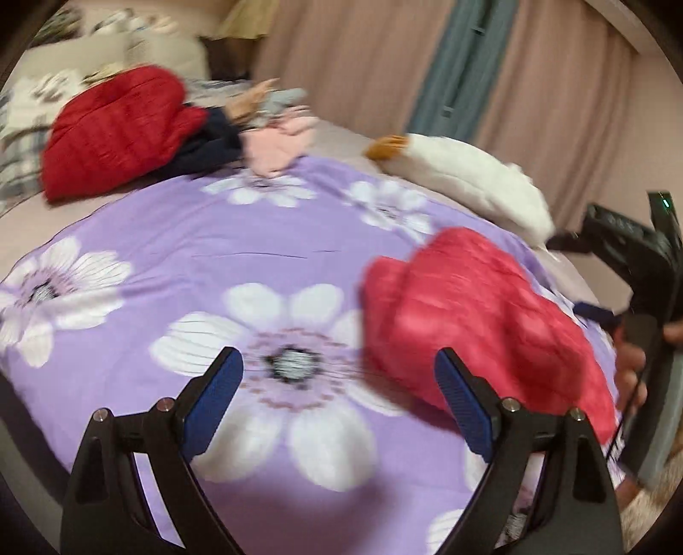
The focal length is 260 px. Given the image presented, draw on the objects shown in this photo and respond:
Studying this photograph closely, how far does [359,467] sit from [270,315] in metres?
0.165

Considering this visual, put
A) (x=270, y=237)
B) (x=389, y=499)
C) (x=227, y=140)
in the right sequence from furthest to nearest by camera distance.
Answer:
1. (x=227, y=140)
2. (x=270, y=237)
3. (x=389, y=499)

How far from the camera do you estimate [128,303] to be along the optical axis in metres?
0.193

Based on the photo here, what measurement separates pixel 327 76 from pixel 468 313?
4.721 ft

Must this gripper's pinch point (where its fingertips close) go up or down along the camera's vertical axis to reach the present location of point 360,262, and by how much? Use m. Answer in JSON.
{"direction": "up", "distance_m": 0.058}

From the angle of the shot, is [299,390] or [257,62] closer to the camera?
[299,390]

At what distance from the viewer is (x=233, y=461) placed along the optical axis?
13.1 centimetres

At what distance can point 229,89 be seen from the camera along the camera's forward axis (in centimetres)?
86.1

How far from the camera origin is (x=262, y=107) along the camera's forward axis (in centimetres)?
52.1

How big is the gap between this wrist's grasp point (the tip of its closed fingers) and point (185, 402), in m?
0.082

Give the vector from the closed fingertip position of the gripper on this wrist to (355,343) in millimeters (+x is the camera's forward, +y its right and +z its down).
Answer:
(127, 12, 31)

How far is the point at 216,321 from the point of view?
0.222 metres

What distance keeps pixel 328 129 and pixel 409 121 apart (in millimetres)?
435

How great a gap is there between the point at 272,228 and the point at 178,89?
412 mm

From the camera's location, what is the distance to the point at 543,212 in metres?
0.581

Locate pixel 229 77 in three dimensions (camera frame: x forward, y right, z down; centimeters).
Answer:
(88.9, -55.3, -96.5)

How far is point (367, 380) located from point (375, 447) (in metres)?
0.066

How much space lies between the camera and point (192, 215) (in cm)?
35.2

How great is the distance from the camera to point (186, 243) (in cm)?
29.7

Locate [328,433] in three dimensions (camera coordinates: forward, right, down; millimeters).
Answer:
(172, -12, 117)

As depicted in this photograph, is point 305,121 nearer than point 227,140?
No

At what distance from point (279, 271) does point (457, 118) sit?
1.267 metres

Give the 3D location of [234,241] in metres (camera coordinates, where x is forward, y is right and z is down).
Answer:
(0.332, -0.148, -0.049)

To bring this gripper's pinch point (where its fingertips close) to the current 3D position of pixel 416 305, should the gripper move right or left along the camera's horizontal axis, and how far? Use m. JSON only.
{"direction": "right", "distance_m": 0.056}

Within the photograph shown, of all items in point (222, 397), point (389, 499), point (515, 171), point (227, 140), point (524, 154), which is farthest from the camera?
point (524, 154)

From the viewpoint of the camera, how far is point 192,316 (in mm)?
215

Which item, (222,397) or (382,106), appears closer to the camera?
(222,397)
